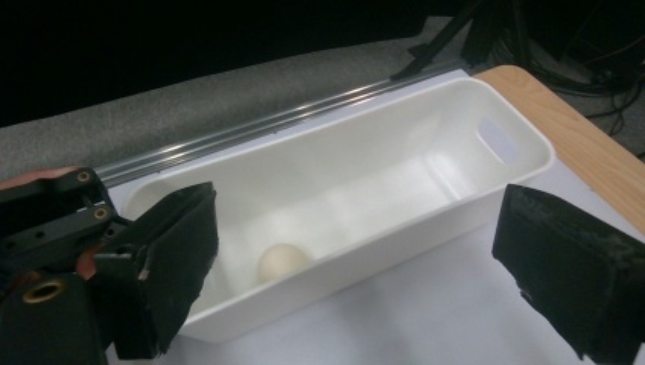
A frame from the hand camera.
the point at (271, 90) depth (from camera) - 52.3in
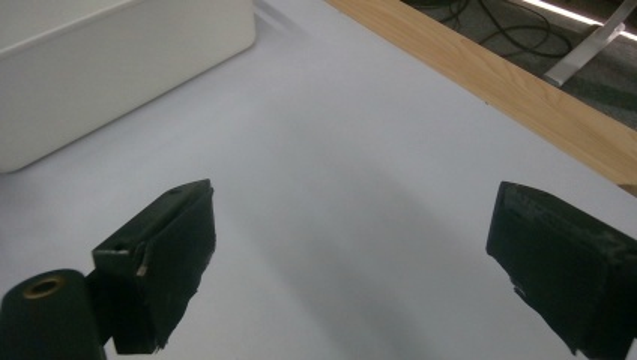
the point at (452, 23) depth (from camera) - 55.6in
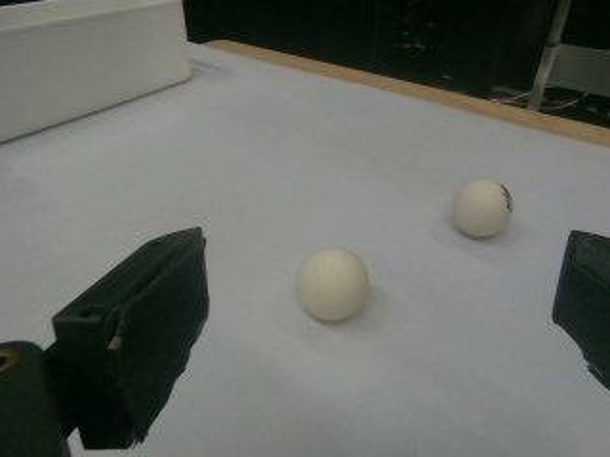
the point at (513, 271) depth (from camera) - 10.0in
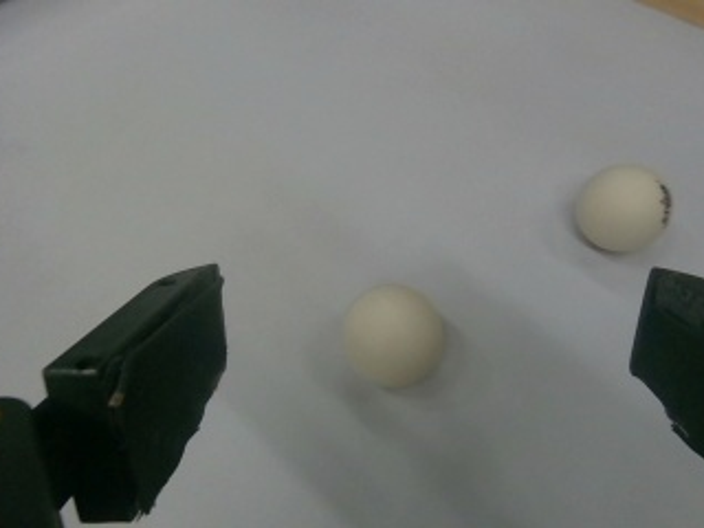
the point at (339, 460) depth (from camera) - 7.3in
